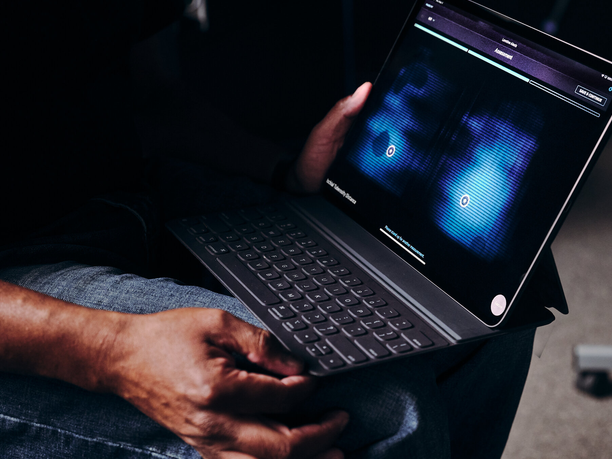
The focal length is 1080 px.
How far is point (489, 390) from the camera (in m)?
0.84
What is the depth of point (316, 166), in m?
0.93
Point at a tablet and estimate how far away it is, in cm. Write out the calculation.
Pixel: (475, 148)
Endpoints: (424, 275), (521, 23)
Span in the image = sqrt((521 - 424)^2 + (275 - 23)^2) = 270 px
Real span: about 20.2 cm
Distance = focal length * real span / span in the image = 1080 * 20.2 / 270 = 80.8 cm
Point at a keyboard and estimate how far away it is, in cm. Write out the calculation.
Pixel: (305, 289)
Endpoints: (185, 217), (437, 347)
Span in the image = sqrt((437 - 185)^2 + (347 - 217)^2) = 284 px
Real span: about 20.6 cm
Distance = focal length * real span / span in the image = 1080 * 20.6 / 284 = 78.3 cm
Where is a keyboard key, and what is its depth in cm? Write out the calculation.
Pixel: (248, 280)
Endpoints: (220, 256), (277, 303)
Span in the image = sqrt((277 - 220)^2 + (303 - 256)^2) = 74 px
Real span: about 5.4 cm
Distance = focal length * real span / span in the image = 1080 * 5.4 / 74 = 78.8 cm
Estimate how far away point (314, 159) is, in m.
0.93
